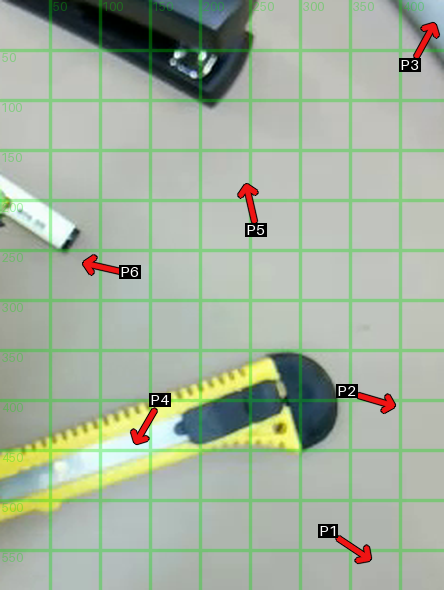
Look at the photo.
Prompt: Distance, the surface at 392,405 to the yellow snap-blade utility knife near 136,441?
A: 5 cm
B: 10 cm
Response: B

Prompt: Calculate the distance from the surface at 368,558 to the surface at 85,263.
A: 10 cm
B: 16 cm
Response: B

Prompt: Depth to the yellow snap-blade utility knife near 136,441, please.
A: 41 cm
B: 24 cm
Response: B

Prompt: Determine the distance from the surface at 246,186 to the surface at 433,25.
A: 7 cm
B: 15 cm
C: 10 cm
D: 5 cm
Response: C

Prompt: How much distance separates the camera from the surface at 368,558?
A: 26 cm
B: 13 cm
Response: A

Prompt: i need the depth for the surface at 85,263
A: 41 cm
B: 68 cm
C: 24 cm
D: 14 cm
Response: C

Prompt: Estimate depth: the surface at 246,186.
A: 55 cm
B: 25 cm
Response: B

